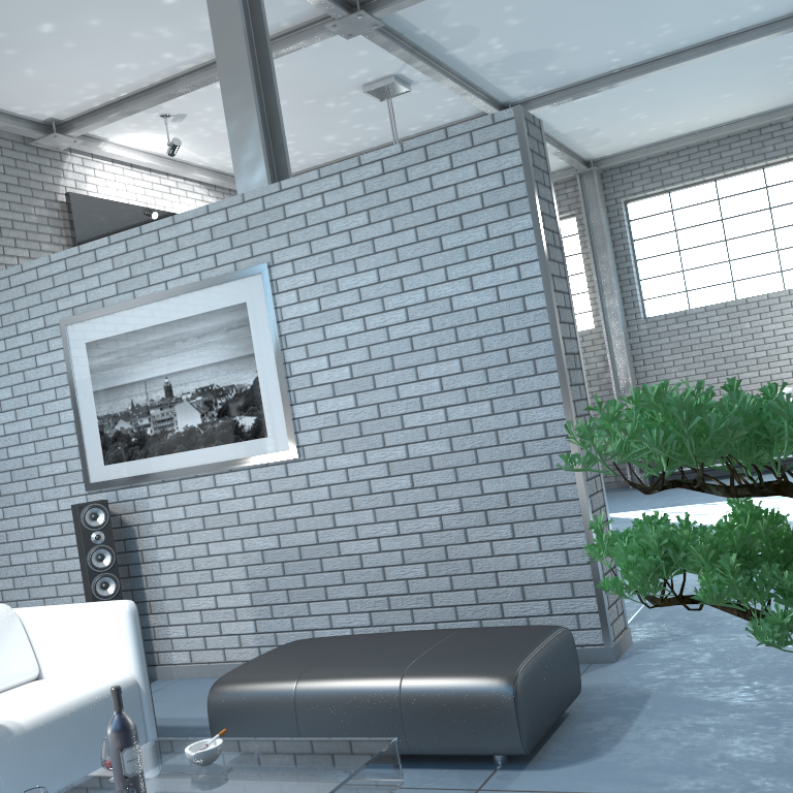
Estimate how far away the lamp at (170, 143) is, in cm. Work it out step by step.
Edge pixels: (173, 115), (169, 156)
Physical span ≈ 34.2 cm
Span in pixels = sqrt((173 - 169)^2 + (156 - 115)^2) = 41 px
Focal length ≈ 920 px
Distance = focal length * physical span / span in pixels = 920 * 34.2 / 41 = 767.4 cm
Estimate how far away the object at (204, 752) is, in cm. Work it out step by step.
Edge pixels: (184, 750), (223, 741)
Physical span ≈ 11.6 cm
Span in pixels = sqrt((223 - 184)^2 + (750 - 741)^2) = 40 px
Distance = focal length * physical span / span in pixels = 920 * 11.6 / 40 = 266.8 cm
